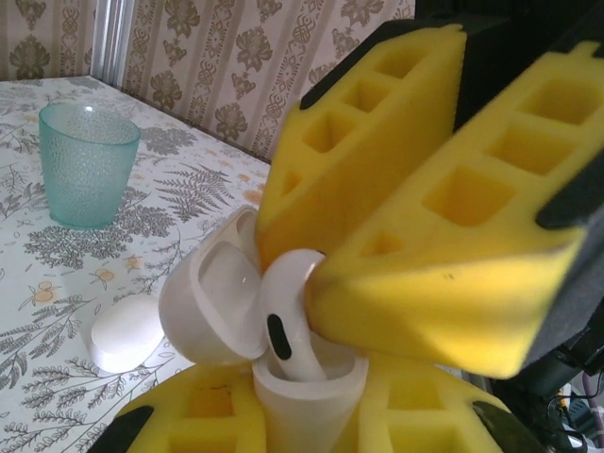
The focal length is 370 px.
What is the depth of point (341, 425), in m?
0.061
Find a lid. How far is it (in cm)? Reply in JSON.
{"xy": [206, 304], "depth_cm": 5.7}
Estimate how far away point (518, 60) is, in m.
0.088
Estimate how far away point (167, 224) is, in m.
0.403
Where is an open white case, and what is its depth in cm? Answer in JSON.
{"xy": [311, 394], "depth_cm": 5.8}
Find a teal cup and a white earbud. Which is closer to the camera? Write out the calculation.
Teal cup: at (90, 163), depth ≈ 29.8 cm
White earbud: at (284, 316), depth ≈ 6.1 cm
Compare the depths: 6.1 < 29.8
Closer to the camera: white earbud
